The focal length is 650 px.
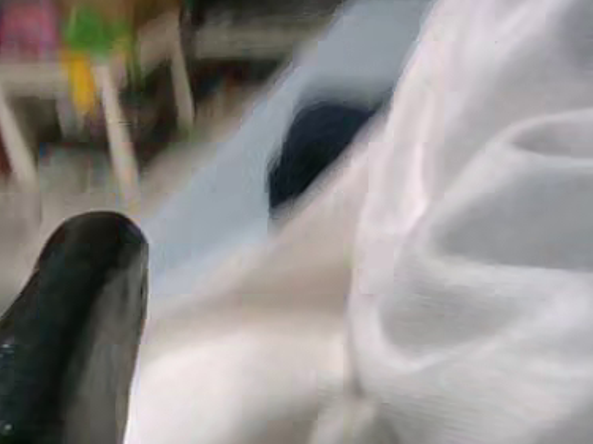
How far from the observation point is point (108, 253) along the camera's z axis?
86 millimetres

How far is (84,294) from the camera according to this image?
74mm

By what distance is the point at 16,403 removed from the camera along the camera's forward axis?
0.06 meters

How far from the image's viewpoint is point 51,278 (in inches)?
3.01
